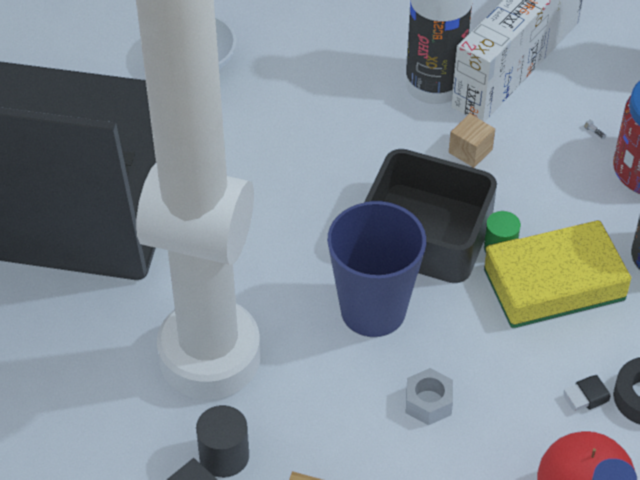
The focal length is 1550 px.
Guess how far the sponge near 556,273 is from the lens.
1.35 m

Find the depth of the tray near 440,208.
1.44 m

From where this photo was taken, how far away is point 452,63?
1.49 m

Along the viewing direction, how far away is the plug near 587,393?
1.30 m

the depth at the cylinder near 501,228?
1.38 m

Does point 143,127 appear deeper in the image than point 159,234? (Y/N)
Y

